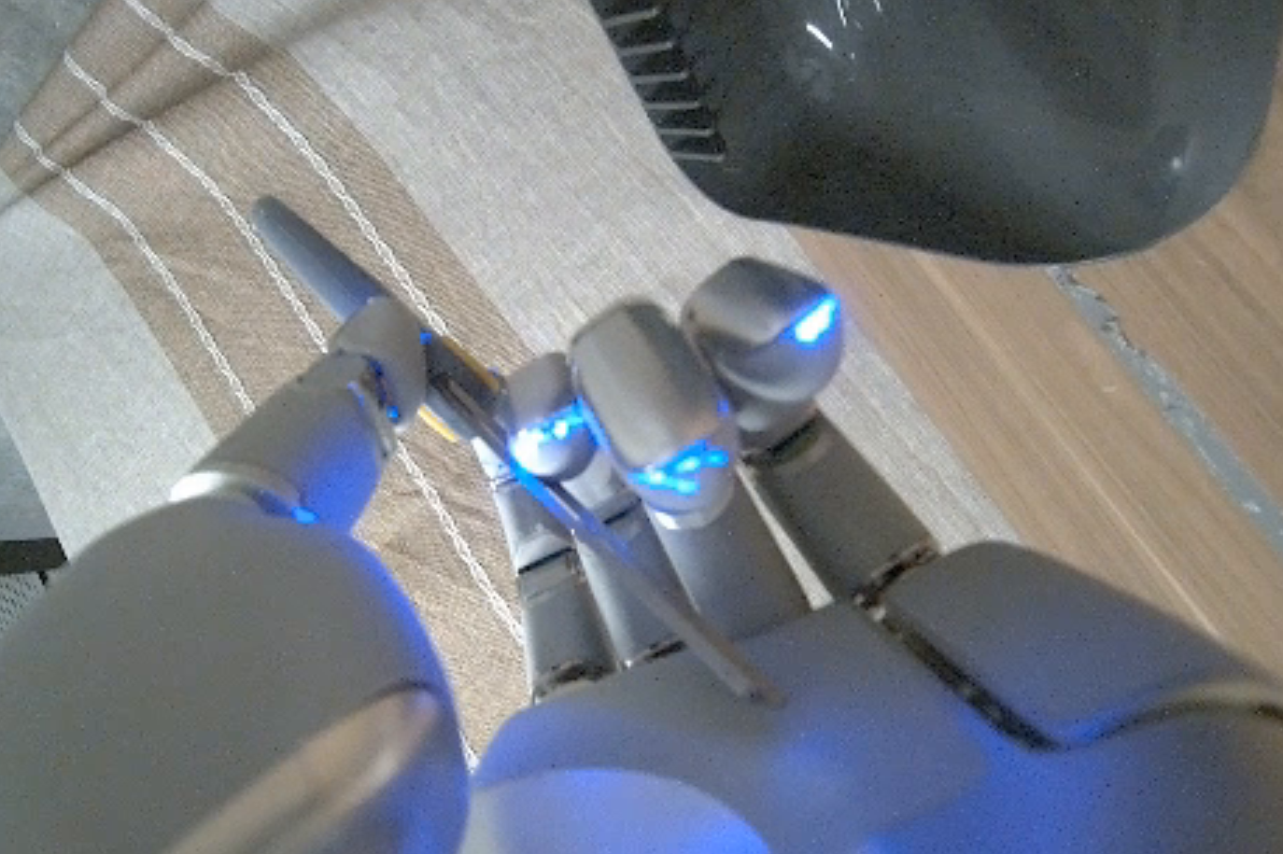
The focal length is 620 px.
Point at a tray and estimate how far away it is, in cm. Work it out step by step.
Location: (967, 110)
Edge pixels: (648, 117), (1264, 117)
Span in pixels = 1264 - 648 = 616 px
True span ≈ 20.5 cm
Depth = focal length · true span / span in pixels = 620 · 20.5 / 616 = 20.6 cm
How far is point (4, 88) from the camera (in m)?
0.745
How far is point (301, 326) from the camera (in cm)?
65.3
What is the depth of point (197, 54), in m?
0.696
